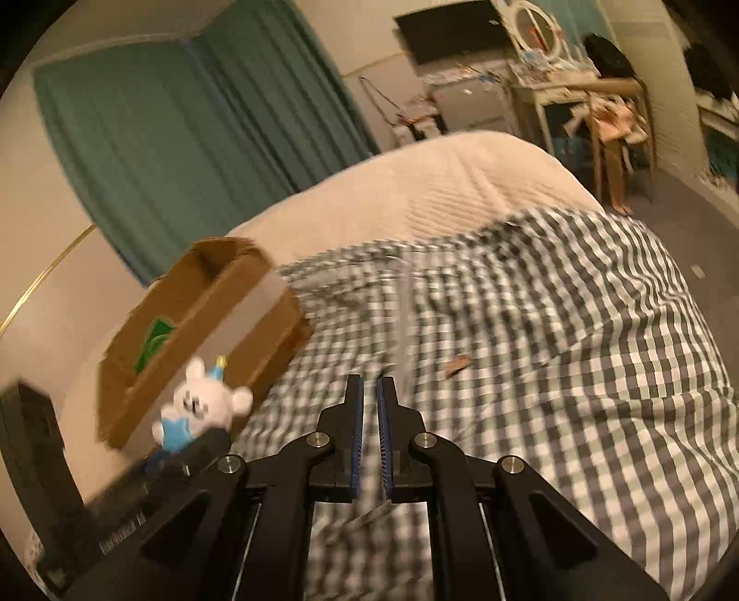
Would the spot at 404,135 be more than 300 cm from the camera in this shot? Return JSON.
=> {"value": false}
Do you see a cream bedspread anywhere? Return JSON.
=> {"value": true}
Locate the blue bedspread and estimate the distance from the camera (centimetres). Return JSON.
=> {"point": null, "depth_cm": null}
